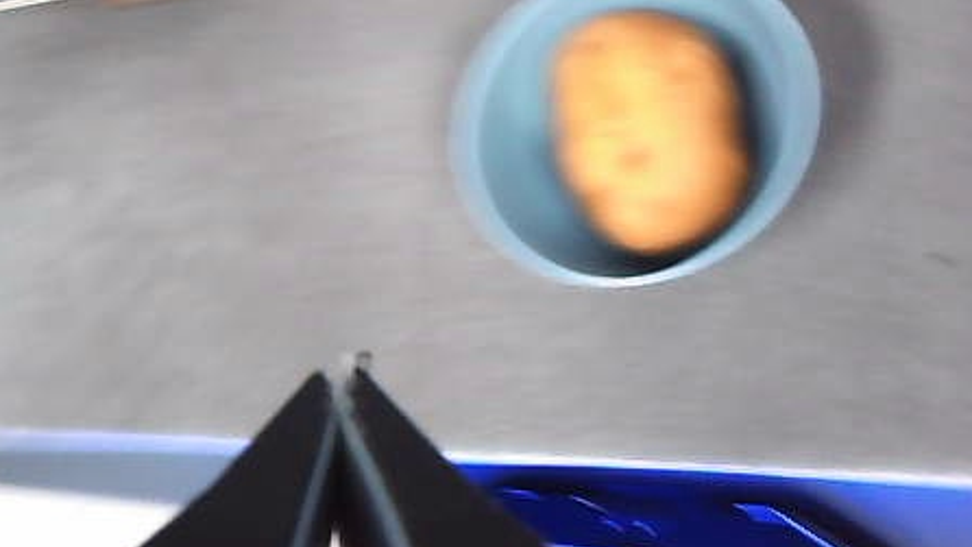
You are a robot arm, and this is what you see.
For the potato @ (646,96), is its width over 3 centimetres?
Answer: yes
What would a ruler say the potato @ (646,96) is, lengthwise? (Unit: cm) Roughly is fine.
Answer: 9
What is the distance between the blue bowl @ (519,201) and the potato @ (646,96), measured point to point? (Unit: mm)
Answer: 66
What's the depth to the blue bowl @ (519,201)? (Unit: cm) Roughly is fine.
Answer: 38
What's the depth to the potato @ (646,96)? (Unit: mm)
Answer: 334
